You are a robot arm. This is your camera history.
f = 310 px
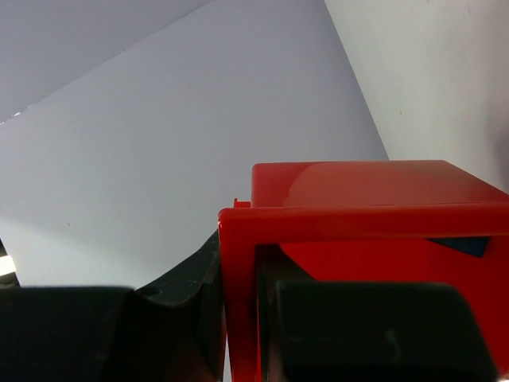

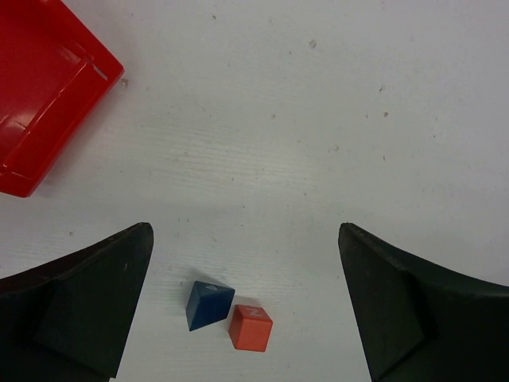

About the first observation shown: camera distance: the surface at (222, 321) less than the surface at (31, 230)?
yep

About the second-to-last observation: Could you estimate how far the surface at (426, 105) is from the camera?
Looks like 21.4cm.

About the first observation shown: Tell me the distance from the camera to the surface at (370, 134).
The depth is 48.5cm.

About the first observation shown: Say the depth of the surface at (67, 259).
Roughly 67.9cm from the viewpoint.

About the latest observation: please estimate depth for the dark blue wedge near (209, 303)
I'd estimate 26.4cm.

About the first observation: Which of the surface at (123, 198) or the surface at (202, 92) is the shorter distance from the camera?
The surface at (202, 92) is nearer.

